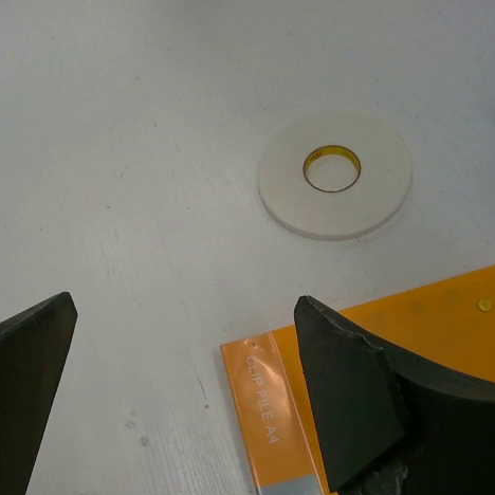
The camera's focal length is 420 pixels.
**Horizontally speaking, is the thin orange plastic folder at 472,323 between the white tape roll at 345,214 and the left edge of the image?**
no

**Horizontally in the camera view, the space between the white tape roll at 345,214 and the thin orange plastic folder at 472,323 lies on which side of the white tape roll at 345,214, left or right?**
right

